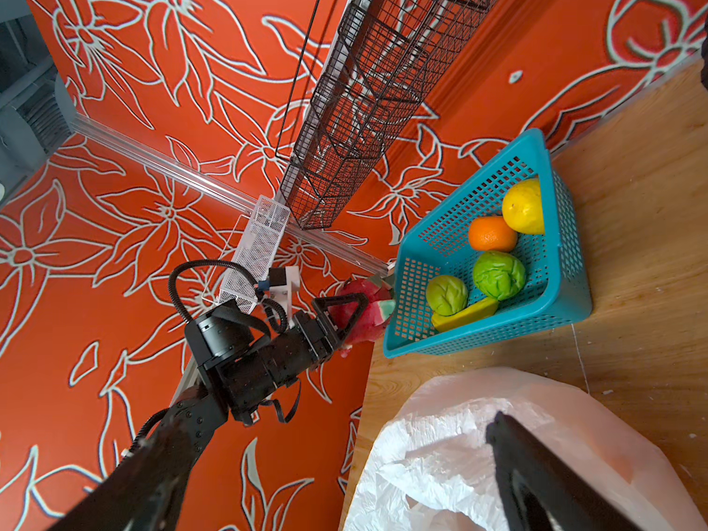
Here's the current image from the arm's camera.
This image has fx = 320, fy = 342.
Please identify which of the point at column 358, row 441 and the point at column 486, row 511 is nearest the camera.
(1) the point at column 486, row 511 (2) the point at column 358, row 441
1
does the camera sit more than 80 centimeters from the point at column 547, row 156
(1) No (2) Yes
1
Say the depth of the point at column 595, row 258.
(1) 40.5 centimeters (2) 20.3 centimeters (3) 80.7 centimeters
1
